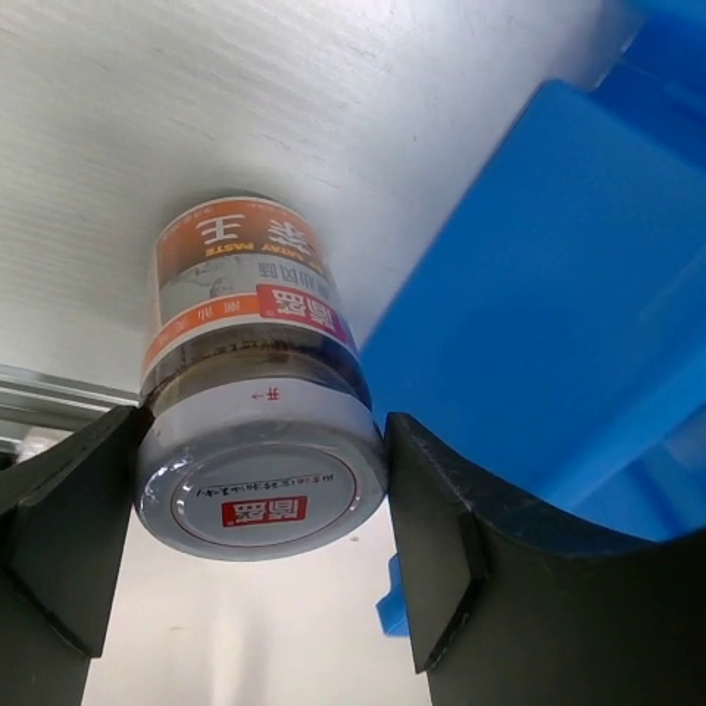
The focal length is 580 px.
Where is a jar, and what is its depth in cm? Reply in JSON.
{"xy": [262, 466], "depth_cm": 12.3}
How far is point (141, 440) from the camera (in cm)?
14.2
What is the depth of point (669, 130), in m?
0.143
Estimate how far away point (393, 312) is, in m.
0.226
